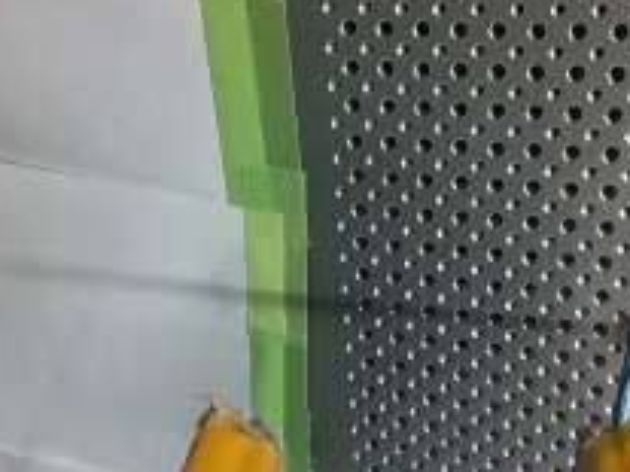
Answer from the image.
How far does the spot at (214, 318) lie from the point of view of this shot?
a. 0.893 m b. 0.600 m c. 1.981 m d. 1.330 m
b
What depth would a depth sensor at the camera report for the spot at (144, 397)?
a. 0.656 m b. 2.343 m c. 1.240 m d. 0.347 m
a
From the spot at (144, 397), how far is the spot at (339, 129)?
a. 0.259 m b. 0.450 m
a
